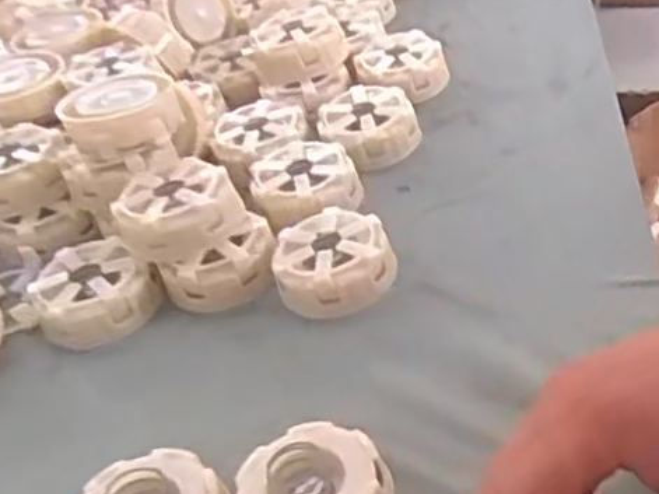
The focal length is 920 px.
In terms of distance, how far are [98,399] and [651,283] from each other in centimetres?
27.4

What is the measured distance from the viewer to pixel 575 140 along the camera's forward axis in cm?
54.6

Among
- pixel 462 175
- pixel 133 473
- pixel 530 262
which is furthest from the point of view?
pixel 462 175

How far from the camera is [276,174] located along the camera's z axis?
550mm

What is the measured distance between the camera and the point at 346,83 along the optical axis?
0.623 m

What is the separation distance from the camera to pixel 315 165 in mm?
544

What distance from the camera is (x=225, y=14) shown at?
710mm

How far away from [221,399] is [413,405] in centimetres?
9.1

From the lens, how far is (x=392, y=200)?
1.797 feet

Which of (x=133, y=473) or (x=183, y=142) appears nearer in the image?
(x=133, y=473)

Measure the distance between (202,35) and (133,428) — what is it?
34.3 cm

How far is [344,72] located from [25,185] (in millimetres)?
203

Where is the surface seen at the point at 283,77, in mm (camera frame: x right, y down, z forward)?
(-26, -110, 620)

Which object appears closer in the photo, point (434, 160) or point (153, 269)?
point (153, 269)

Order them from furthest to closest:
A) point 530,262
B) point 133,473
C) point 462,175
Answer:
point 462,175 → point 530,262 → point 133,473

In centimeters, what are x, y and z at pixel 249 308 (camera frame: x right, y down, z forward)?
(-3.9, 3.3, 50.7)

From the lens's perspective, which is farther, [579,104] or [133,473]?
[579,104]

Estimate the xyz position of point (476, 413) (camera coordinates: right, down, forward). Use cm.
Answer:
(6.6, 7.5, 41.0)

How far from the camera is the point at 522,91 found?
2.012ft

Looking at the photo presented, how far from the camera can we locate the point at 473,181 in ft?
1.801

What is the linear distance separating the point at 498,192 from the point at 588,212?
0.059 metres

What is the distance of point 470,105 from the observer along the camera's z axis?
2.021 feet

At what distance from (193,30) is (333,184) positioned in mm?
221
